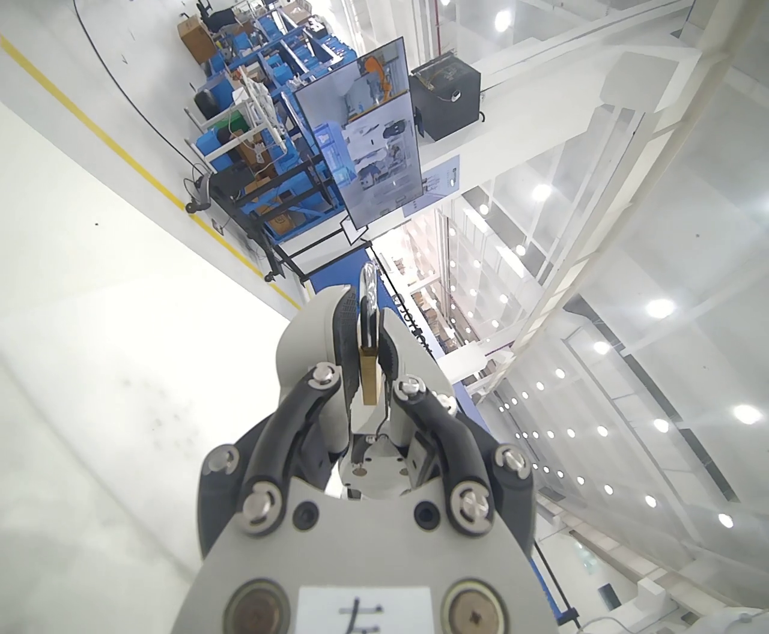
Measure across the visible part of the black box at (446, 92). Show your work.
Physical span ~ 74.1 cm
Edge pixels: (430, 60), (463, 126)
Span in pixels = sqrt((463 - 430)**2 + (126 - 60)**2) = 74 px
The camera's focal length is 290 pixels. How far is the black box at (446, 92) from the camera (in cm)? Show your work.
Distance from the camera = focal length * physical span / span in pixels = 290 * 74.1 / 74 = 290.4 cm
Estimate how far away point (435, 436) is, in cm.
7.5
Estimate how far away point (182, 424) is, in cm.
31.2
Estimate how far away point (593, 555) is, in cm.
535.7
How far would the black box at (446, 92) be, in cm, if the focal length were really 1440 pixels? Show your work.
Distance from the camera = focal length * physical span / span in pixels = 1440 * 74.1 / 74 = 1441.9 cm
